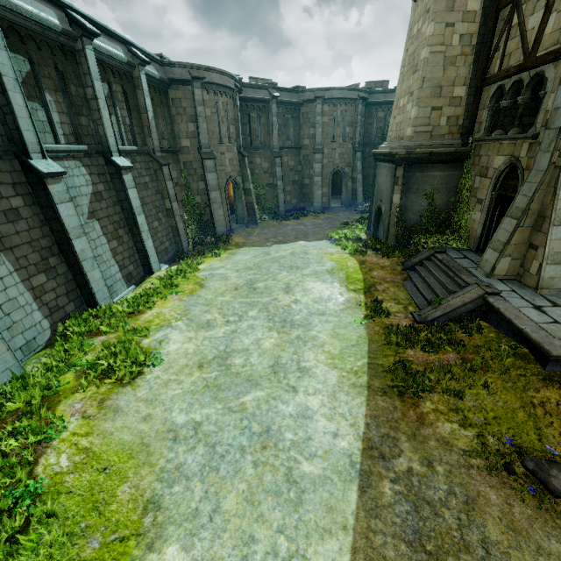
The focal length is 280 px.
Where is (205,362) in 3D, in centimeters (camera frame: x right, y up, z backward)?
(-211, -231, -789)

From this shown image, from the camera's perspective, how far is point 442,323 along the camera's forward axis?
9.01 meters

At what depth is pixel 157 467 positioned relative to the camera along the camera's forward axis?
17.4ft

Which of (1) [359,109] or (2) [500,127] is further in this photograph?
(1) [359,109]

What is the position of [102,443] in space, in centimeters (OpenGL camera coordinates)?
(-354, -326, -560)

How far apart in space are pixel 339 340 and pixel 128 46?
623 inches

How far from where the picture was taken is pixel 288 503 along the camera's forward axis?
470 cm

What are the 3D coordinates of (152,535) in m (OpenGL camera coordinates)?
(-1.99, -3.97, -4.38)

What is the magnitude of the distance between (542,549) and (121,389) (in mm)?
8272

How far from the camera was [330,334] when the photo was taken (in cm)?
895

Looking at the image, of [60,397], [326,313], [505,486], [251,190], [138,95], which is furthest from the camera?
[251,190]

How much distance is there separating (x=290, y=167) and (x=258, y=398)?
2407 cm

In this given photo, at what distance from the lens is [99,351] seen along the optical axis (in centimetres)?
743

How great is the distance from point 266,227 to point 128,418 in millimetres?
17984

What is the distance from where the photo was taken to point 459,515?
4582 mm

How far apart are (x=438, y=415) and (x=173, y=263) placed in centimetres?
1396

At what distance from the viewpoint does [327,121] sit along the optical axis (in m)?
25.5

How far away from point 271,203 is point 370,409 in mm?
22314

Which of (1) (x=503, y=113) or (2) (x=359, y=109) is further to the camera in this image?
(2) (x=359, y=109)

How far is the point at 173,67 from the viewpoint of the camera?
16.1 metres

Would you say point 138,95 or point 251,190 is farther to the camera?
point 251,190

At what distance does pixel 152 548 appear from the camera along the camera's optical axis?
167 inches

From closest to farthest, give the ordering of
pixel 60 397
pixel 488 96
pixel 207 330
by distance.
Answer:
pixel 60 397 < pixel 207 330 < pixel 488 96
